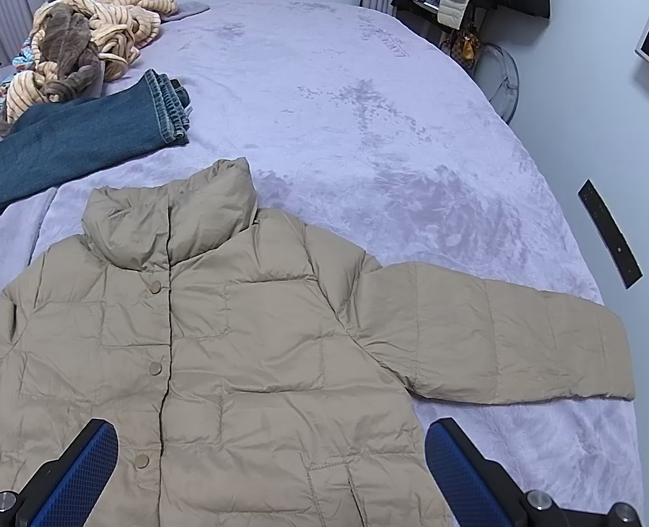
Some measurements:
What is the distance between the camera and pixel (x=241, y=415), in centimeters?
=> 31.4
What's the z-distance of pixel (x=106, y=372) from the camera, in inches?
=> 13.3
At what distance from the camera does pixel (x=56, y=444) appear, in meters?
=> 0.266
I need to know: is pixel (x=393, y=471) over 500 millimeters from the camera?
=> Nope.
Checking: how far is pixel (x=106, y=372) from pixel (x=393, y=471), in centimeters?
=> 32.1
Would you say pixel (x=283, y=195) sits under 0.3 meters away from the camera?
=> Nope.
